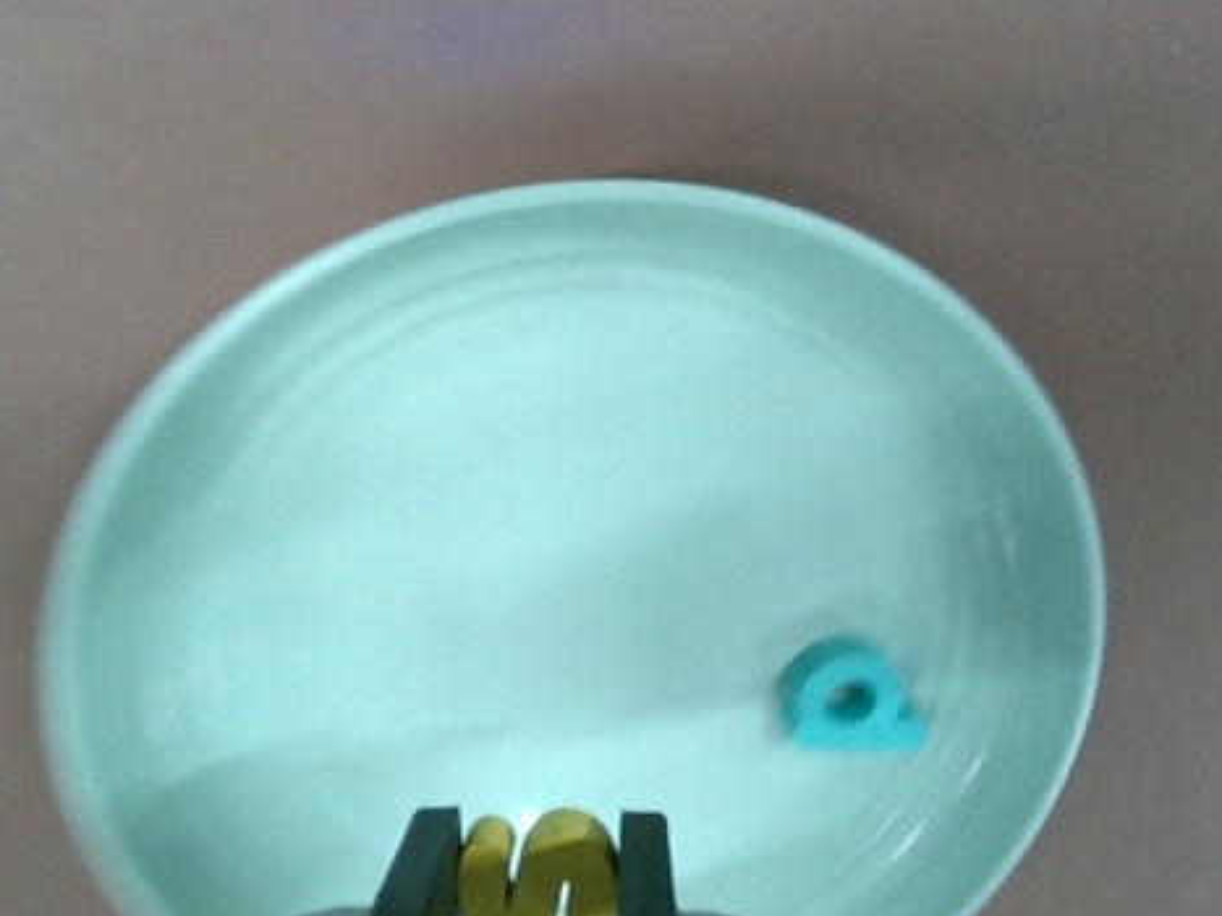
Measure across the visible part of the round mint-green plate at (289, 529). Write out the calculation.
Actual size ≈ 18.9 cm
Edge pixels: (48, 576), (1103, 581)
Apparent size = √((1103 − 48)² + (581 − 576)²) = 1055 px
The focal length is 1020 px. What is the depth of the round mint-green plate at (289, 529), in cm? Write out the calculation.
Distance = focal length × actual size ÷ apparent size = 1020 × 18.9 ÷ 1055 = 18.3 cm
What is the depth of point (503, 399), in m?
0.189
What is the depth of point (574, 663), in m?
0.213
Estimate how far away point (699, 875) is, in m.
0.237
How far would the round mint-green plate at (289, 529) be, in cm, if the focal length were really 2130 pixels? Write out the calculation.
Distance = focal length × actual size ÷ apparent size = 2130 × 18.9 ÷ 1055 = 38.2 cm
